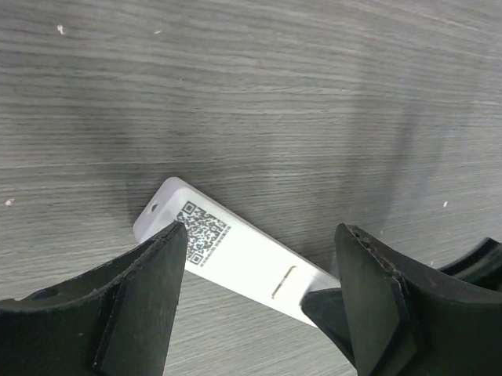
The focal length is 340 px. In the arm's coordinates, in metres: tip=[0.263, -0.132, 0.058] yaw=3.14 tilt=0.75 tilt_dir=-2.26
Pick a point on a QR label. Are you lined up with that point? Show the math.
QR label: at (207, 229)
Where the gripper would land if lowered vertically: (223, 198)
Offset right in the picture ≈ -0.017 m
Offset up in the picture ≈ -0.006 m
Picture right, in the arm's axes = (cos(yaw), sin(yaw)) = (cos(3.14), sin(3.14)) = (-1.000, 0.002)
Picture up, in the arm's axes = (-sin(yaw), cos(yaw)) = (-0.002, -1.000)
Move = offset right · picture right + offset up · picture up = -0.017 · (-1.000, 0.002) + (-0.006) · (-0.002, -1.000) = (0.017, 0.006) m
New position = tip + move = (0.263, -0.132) + (0.017, 0.006) = (0.280, -0.126) m
Length of the move = √(0.017² + 0.006²) = 0.018 m
Lined up (within 0.02 m)? 0.018 < 0.02, so yes
